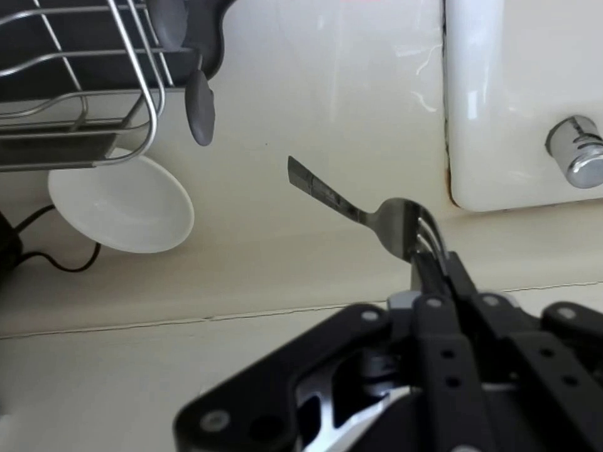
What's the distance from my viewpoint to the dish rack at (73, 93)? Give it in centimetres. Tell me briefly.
From the viewpoint of this photo, the dish rack at (73, 93) is 36.4 centimetres away.
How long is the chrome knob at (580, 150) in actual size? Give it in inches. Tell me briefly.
At its longest, the chrome knob at (580, 150) measures roughly 2.6 inches.
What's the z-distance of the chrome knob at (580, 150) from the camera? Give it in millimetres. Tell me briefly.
Relative to the camera, the chrome knob at (580, 150) sits at a depth of 386 millimetres.
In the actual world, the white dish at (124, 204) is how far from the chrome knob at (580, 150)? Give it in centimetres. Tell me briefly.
distance from the white dish at (124, 204) to the chrome knob at (580, 150) is roughly 44.6 centimetres
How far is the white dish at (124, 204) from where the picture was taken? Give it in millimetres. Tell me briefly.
The camera is separated from the white dish at (124, 204) by 486 millimetres.
